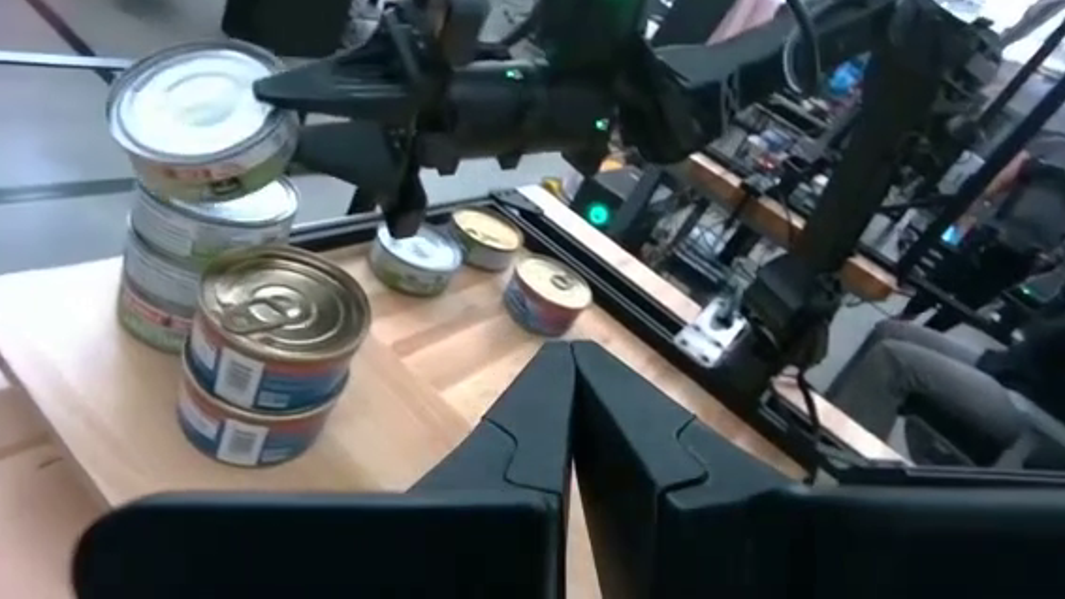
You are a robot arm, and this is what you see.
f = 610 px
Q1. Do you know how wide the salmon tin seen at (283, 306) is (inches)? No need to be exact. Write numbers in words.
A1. three inches

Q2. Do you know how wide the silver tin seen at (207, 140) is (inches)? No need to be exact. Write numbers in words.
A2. three inches

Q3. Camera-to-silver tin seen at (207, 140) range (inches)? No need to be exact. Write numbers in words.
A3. eleven inches

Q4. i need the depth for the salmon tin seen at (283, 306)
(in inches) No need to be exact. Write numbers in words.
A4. twelve inches

